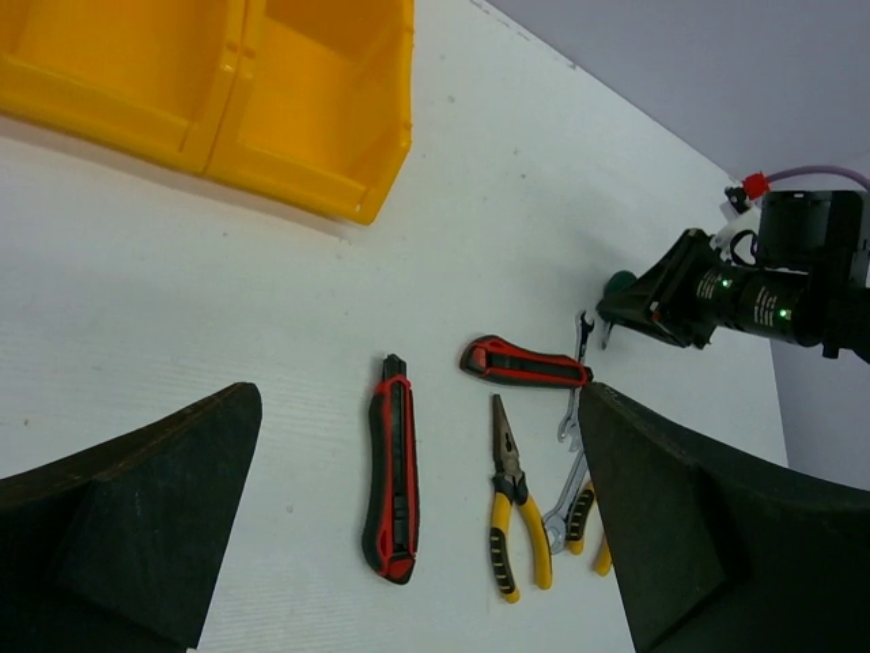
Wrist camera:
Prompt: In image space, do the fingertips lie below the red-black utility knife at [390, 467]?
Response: no

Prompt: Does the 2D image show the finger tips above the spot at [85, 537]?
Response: yes

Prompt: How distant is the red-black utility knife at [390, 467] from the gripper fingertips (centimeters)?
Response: 23.8 centimeters

